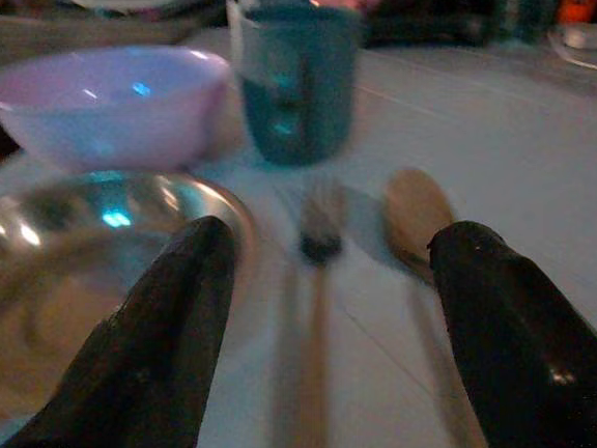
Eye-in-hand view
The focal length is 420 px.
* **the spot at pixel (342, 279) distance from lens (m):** 0.176
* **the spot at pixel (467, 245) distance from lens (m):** 0.086
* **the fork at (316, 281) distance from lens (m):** 0.175
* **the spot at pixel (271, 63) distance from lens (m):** 0.222
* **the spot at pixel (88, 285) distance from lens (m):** 0.179
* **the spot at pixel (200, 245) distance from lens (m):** 0.083
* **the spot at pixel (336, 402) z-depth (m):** 0.131
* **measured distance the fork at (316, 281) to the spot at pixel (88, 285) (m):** 0.097
